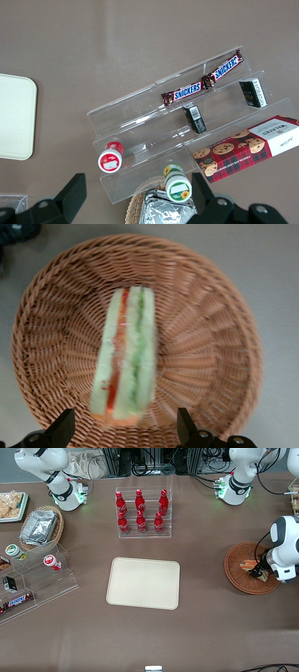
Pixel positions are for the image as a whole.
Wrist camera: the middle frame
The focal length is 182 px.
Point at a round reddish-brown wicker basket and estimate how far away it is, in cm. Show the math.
Location: (219, 340)
Edges: (11, 340), (259, 340)
Apparent size = 259 - 11 = 248 px
True size ≈ 26.9 cm
Distance from the camera = focal length * true size / apparent size = 182 * 26.9 / 248 = 19.7 cm
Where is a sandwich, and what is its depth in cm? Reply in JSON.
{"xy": [125, 368], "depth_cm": 17.5}
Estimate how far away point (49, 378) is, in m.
0.23
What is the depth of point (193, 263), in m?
0.18
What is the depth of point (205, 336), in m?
0.22
